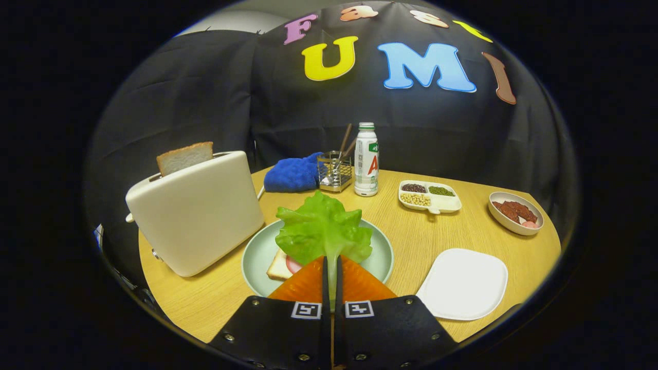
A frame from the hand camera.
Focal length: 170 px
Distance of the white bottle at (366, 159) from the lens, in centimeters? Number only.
39.2
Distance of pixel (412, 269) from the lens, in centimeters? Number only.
19.9
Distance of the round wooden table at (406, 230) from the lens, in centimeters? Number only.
28.6
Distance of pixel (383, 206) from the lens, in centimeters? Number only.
38.2
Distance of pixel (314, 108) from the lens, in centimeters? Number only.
68.2
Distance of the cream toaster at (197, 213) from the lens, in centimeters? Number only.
17.7
